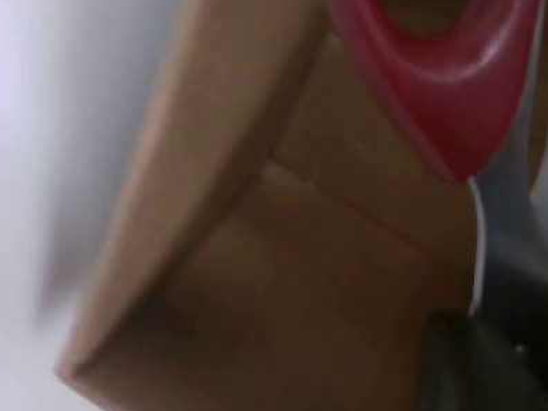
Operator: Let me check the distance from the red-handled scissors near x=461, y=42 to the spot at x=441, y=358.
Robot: 40 millimetres
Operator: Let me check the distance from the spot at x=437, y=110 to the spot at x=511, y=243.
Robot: 27 millimetres
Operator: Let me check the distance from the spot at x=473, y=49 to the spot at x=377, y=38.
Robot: 14 millimetres
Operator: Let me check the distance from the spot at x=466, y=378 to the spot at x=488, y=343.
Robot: 10 millimetres
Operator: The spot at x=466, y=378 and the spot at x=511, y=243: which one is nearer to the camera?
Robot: the spot at x=466, y=378
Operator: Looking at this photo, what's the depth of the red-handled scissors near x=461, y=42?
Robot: 109 millimetres
